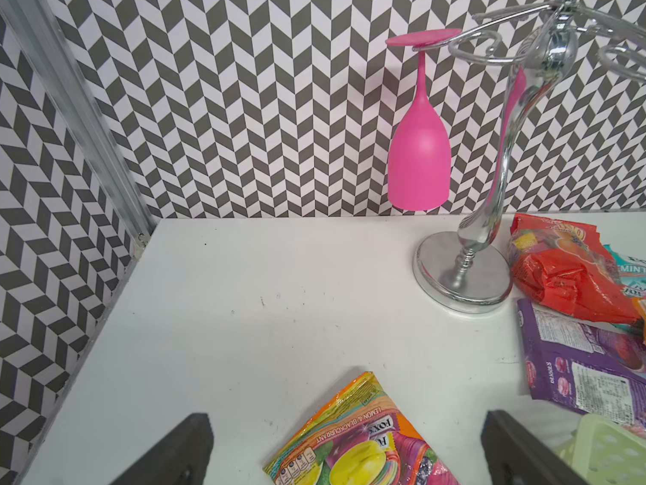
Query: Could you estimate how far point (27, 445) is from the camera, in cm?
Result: 32.4
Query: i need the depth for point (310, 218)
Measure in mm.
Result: 551
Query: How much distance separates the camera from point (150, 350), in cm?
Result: 35.8
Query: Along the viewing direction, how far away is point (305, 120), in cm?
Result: 44.4
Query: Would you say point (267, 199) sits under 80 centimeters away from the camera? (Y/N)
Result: Y
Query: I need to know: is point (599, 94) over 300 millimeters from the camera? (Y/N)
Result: Y
